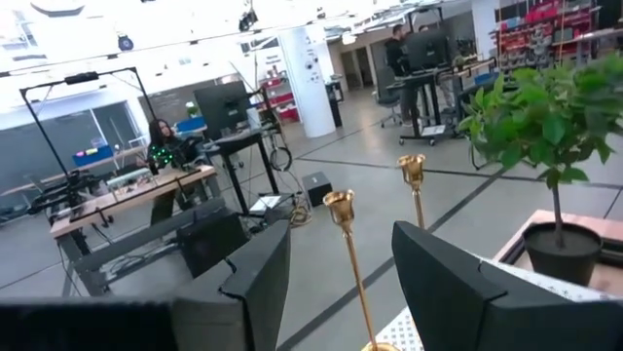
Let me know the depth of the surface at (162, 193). 2609 millimeters
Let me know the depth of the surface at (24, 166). 4423 millimeters
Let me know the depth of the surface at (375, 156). 4589 millimeters
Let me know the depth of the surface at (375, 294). 1980 millimeters
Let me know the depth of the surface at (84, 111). 4480 millimeters
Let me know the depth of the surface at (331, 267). 2401 millimeters
